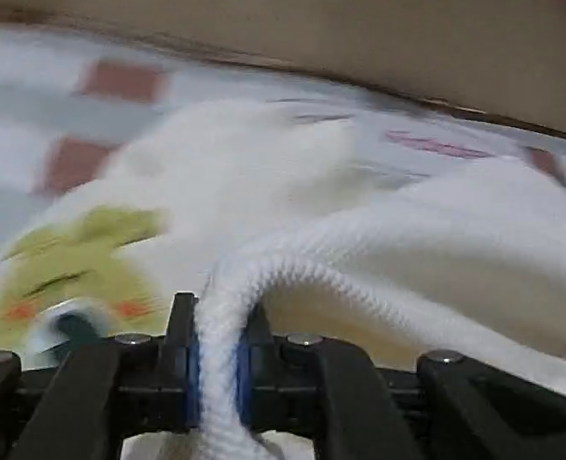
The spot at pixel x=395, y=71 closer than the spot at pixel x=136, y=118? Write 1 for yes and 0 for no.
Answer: 0
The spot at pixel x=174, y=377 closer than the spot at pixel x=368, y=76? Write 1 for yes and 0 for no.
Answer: 1
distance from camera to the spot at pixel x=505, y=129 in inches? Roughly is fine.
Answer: 26 in.
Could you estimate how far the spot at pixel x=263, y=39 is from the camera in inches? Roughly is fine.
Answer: 25 in.
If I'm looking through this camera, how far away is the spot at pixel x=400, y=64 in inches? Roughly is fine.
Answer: 25 in.
